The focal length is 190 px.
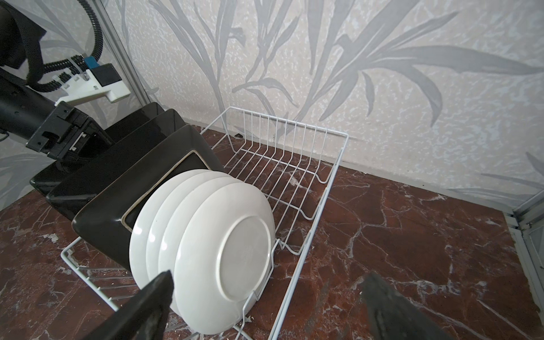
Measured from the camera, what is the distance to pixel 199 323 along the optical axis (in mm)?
235

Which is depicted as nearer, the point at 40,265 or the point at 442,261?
the point at 442,261

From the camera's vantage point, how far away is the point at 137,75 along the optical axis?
74.6cm

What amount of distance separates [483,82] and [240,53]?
0.501 meters

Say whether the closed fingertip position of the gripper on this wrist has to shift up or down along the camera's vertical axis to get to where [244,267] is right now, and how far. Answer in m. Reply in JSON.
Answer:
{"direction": "down", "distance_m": 0.084}

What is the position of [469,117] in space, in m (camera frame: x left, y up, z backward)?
(-0.401, 0.099, -0.375)

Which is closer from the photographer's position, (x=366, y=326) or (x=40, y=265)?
(x=366, y=326)

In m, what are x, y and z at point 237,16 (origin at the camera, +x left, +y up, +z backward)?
(0.064, 0.343, -0.452)

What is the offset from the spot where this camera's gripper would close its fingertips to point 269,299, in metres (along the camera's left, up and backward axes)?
(-0.009, -0.157, -0.237)

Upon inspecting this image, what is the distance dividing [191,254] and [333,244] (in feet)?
0.920

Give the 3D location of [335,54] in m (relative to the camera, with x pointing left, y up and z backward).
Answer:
(-0.151, 0.236, -0.412)

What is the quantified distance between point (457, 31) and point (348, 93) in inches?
7.35

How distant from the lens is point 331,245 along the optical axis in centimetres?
38.5

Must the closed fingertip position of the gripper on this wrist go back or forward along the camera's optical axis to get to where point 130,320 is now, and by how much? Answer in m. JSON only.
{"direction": "back", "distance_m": 0.029}

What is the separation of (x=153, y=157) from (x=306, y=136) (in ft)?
1.352

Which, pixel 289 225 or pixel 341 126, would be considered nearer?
pixel 289 225

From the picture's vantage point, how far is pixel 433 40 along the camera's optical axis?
13.08 inches

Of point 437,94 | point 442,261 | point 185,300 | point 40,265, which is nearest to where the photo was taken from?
point 185,300

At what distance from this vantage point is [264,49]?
0.472 metres

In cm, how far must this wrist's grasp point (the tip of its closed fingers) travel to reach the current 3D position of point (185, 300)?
18.2

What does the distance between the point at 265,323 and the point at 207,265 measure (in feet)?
0.527

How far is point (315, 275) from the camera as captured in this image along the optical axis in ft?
1.155

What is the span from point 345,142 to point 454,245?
0.295 metres

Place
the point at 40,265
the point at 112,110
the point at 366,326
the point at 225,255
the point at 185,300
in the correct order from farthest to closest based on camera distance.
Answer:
the point at 112,110, the point at 40,265, the point at 366,326, the point at 225,255, the point at 185,300

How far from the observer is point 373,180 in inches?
19.12

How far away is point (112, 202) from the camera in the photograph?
241mm

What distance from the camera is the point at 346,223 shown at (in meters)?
0.415
